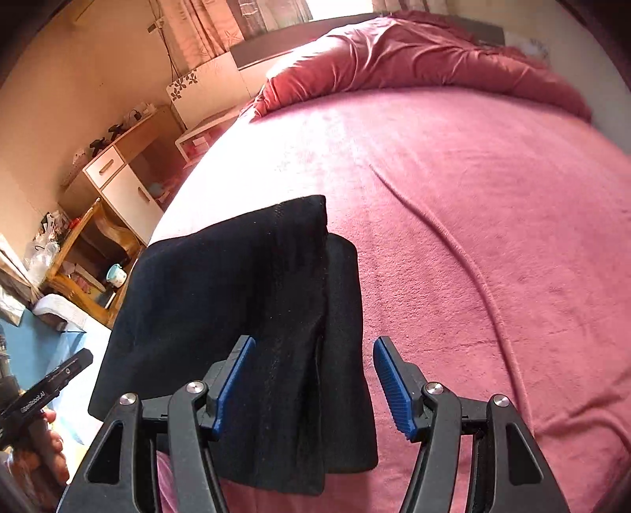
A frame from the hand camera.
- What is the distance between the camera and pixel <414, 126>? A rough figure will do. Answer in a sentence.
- Its depth is about 40cm.
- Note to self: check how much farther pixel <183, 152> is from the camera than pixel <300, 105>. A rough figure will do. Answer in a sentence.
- It's 65cm farther away.
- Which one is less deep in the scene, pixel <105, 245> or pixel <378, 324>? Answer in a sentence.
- Pixel <378, 324> is nearer.
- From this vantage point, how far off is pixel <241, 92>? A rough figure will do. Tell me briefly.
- Depth: 121cm.
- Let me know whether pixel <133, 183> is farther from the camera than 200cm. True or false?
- False.
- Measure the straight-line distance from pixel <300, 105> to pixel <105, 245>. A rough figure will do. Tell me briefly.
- Somewhere around 127cm.
